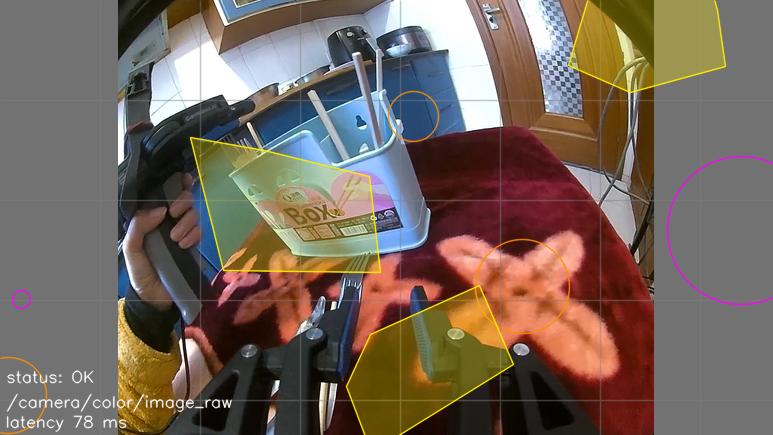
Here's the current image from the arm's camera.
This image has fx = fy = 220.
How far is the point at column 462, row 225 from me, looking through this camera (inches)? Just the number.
8.3
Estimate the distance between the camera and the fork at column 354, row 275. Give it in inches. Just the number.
7.9
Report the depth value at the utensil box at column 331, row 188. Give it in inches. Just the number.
7.2
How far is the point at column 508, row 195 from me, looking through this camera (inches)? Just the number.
8.7
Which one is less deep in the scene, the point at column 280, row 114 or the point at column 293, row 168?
point at column 293, row 168
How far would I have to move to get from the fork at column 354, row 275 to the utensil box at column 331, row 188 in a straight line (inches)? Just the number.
3.2
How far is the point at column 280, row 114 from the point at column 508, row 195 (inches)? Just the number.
27.8
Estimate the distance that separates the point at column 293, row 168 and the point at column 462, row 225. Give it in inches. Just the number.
6.6
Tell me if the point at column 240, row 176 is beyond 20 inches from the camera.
no
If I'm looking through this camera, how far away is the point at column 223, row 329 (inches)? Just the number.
7.7
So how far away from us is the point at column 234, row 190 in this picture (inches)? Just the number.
22.6
